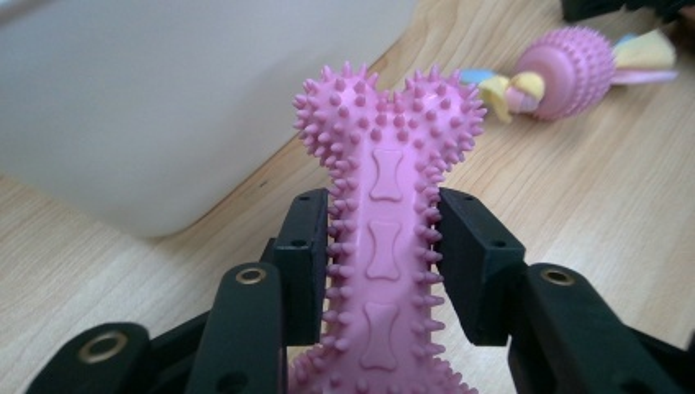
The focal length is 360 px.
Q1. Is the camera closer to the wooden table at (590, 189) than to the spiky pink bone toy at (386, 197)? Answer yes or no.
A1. no

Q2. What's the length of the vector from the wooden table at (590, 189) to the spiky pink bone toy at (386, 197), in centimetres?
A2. 21.8

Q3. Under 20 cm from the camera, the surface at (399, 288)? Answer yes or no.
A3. yes

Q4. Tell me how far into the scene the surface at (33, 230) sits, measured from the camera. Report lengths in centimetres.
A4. 19.3

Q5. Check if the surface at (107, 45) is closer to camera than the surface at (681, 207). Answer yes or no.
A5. yes

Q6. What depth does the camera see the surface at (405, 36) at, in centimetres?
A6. 27.4

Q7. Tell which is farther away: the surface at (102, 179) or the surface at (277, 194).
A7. surface at (277, 194)

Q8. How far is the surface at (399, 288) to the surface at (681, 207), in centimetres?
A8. 27.0

